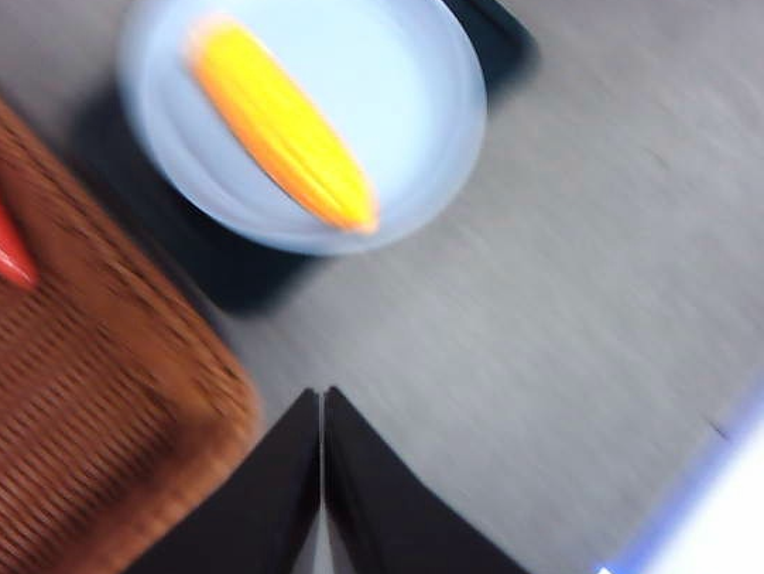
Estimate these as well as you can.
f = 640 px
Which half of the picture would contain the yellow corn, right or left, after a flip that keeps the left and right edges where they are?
Left
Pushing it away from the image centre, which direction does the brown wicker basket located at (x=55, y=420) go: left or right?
Left
